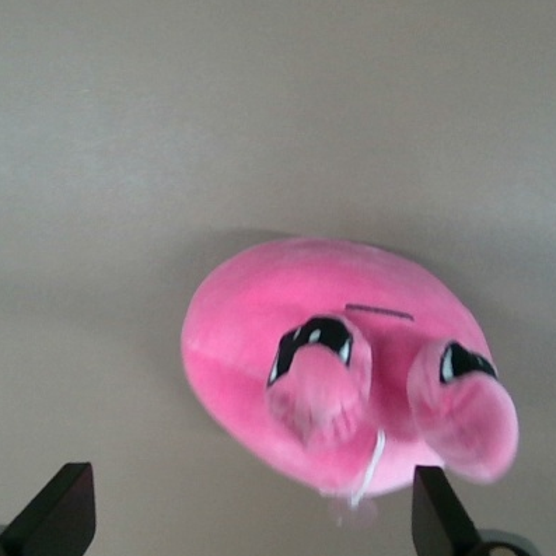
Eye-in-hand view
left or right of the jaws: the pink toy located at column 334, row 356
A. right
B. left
A
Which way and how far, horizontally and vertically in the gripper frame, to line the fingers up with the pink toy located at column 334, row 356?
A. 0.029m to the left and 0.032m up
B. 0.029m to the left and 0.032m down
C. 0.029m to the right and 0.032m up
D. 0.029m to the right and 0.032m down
C
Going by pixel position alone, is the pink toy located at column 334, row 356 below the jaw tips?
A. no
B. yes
A
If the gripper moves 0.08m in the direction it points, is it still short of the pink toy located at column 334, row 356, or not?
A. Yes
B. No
B
